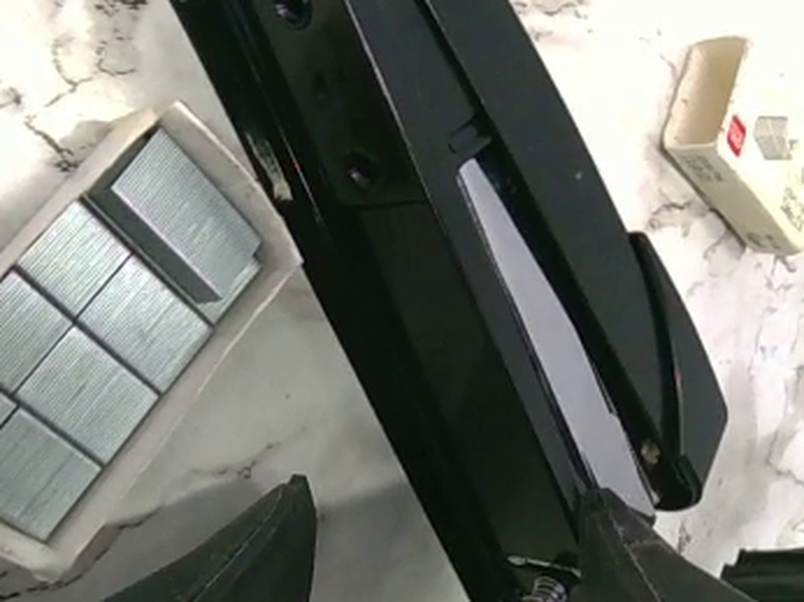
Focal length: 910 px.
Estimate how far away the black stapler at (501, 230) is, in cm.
16.5
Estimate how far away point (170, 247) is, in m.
0.12
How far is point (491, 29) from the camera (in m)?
0.14
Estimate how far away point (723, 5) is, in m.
0.24
